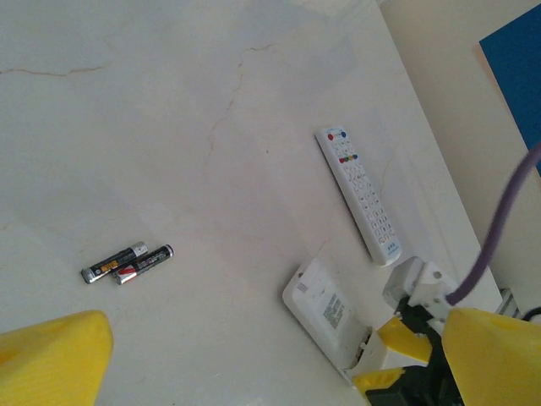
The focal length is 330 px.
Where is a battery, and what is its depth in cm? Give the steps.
Pixel: (90, 274)
Edge pixels: (83, 278), (146, 246)
Apparent size = √((146 − 83)² + (278 − 246)²) = 71 px
Actual size ≈ 4.4 cm
Depth = focal length × actual size / apparent size = 330 × 4.4 / 71 = 20.5 cm
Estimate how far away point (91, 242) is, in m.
0.22
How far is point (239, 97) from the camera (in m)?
0.35
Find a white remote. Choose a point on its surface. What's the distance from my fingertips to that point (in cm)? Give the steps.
Where the fingertips would meet: at (276, 326), depth ≈ 9.4 cm
White remote: at (378, 233), depth ≈ 39.2 cm
Forward = object depth − fingertip depth = 39.2 − 9.4 = 29.8 cm
Right of the fingertips ≈ 12.5 cm
Down from the fingertips ≈ 0.1 cm
Distance = √(forward² + right² + down²) = √(29.8² + 12.5² + 0.1²) = 32.3 cm
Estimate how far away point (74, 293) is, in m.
0.20
